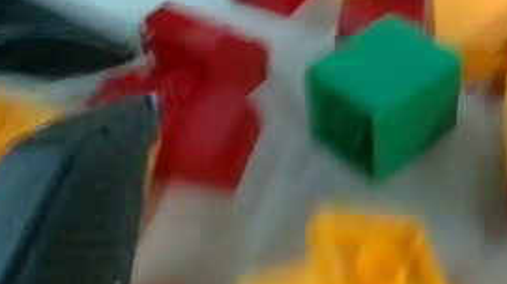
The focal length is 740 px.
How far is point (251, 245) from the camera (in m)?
0.220
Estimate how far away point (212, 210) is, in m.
0.229
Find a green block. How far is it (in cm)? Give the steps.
Location: (384, 94)
Edges: (321, 140), (448, 50)
Span in pixels = √((448 - 321)² + (140 - 50)²) = 156 px
Physical span ≈ 5.1 cm
Depth = focal length × physical span / span in pixels = 740 × 5.1 / 156 = 24.2 cm
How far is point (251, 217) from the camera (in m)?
0.228
